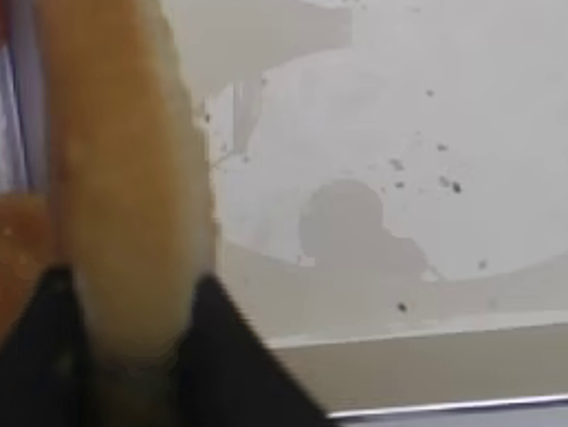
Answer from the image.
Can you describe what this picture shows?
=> A black gripper holds a golden-brown, bread-like item over a pale surface with greyish patches and scattered dark specks.
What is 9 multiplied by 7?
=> 63
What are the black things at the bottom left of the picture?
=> Gripper fingers
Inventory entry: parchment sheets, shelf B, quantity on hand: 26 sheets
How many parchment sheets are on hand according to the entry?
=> There are 26 sheets of parchment on hand.
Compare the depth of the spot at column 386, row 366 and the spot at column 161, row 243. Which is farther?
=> The spot at column 386, row 366.
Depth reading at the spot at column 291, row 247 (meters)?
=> 0.295 m.
